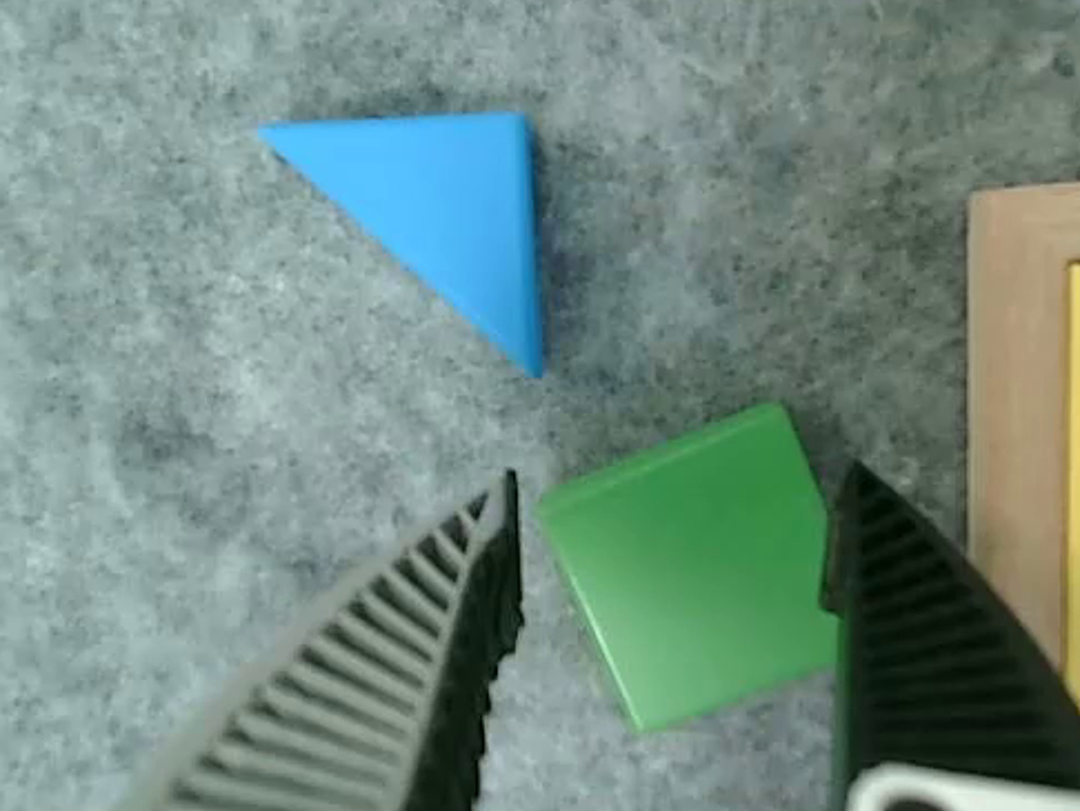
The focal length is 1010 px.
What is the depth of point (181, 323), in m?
0.129
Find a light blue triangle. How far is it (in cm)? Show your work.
Pixel: (436, 223)
Edges: (397, 256), (523, 113)
Span in the image = sqrt((523 - 397)^2 + (256 - 113)^2) = 191 px
Real span ≈ 2.2 cm
Depth = focal length * real span / span in the image = 1010 * 2.2 / 191 = 11.6 cm
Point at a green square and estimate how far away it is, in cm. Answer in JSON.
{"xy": [694, 594], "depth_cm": 12.4}
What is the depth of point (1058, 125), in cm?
12.2
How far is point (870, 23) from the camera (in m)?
0.118
